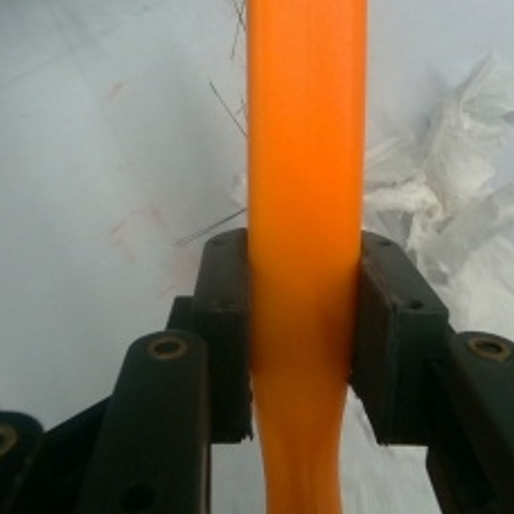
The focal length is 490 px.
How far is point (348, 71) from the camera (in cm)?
8.4
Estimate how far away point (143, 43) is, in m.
0.277
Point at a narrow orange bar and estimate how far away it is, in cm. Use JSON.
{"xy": [305, 5], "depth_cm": 8.2}
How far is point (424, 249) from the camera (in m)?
0.224
